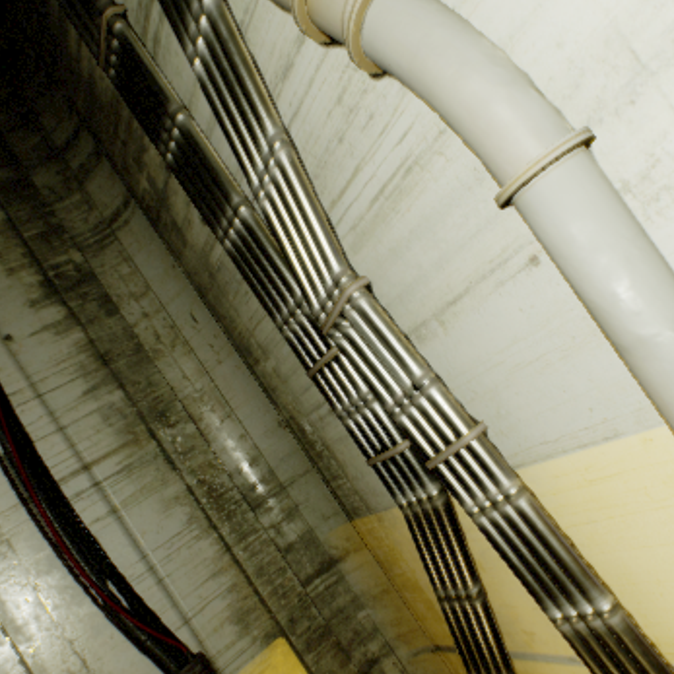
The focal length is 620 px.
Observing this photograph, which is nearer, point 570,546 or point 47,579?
point 570,546

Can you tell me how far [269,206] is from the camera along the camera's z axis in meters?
3.05

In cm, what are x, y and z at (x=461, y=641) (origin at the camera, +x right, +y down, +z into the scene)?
(75, 183, 362)

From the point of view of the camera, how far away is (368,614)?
14.5 feet

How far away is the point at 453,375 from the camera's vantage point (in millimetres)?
2754

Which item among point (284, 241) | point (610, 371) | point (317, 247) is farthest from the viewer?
point (284, 241)

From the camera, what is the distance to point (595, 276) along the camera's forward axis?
1667 millimetres

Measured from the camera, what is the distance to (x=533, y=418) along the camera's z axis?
2484 mm

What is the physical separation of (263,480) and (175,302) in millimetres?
1456

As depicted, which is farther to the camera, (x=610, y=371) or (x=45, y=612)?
(x=45, y=612)

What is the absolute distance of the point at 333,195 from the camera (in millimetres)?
2845

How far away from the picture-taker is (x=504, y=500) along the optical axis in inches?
105

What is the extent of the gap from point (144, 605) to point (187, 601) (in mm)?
283

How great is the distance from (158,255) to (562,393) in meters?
3.28

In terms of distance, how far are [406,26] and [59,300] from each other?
3.52 meters

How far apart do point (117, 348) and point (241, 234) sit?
1687mm

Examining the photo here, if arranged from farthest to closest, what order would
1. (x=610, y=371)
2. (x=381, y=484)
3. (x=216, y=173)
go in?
(x=381, y=484)
(x=216, y=173)
(x=610, y=371)

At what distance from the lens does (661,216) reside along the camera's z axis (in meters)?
1.73

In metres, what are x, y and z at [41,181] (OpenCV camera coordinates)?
(-2.16, -1.14, 4.81)

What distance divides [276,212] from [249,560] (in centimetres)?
257

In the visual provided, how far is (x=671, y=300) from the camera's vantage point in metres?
1.61

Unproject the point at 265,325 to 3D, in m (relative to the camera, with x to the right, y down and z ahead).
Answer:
(-0.44, -0.07, 3.94)

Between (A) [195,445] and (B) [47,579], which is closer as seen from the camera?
(B) [47,579]
